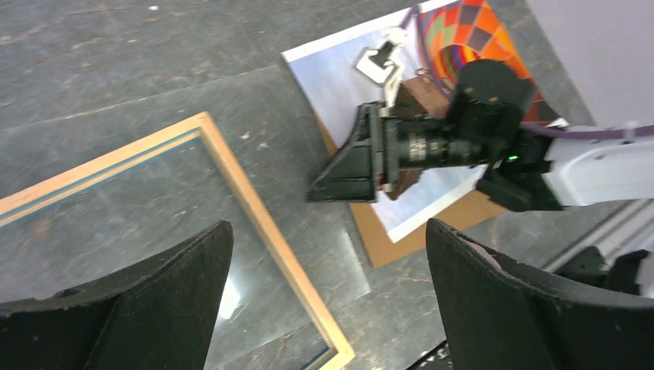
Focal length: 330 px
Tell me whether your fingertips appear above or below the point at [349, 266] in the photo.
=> above
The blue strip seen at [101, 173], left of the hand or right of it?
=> left
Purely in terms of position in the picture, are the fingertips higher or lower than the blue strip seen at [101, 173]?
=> lower
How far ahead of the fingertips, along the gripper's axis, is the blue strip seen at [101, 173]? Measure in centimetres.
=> about 15.7 centimetres
